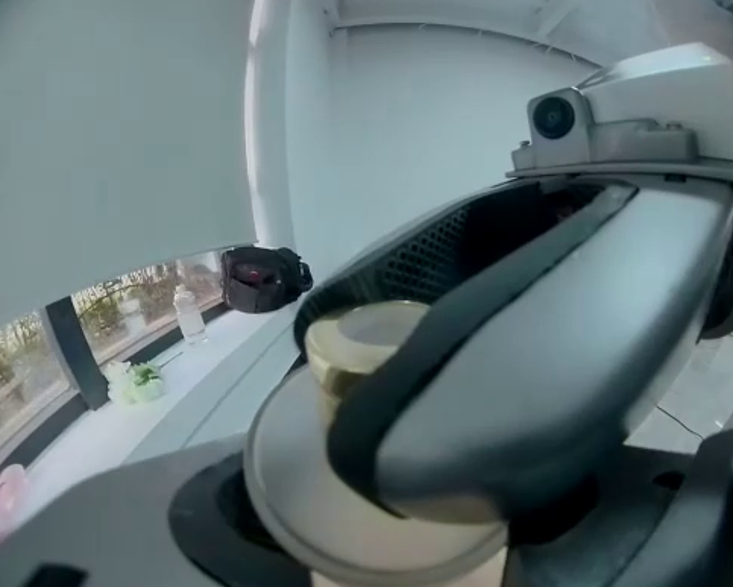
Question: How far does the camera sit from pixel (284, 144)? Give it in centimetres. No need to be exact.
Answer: That's 106 centimetres.

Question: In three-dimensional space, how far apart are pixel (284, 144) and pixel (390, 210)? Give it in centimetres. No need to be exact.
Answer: About 124 centimetres, straight-line.

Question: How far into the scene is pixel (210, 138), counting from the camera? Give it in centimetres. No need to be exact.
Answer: It's 79 centimetres away.

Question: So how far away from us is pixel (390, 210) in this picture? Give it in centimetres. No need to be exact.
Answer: Around 211 centimetres.

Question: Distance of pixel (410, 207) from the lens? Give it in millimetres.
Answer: Maybe 2089 millimetres.

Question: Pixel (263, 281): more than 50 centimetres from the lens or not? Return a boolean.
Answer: True

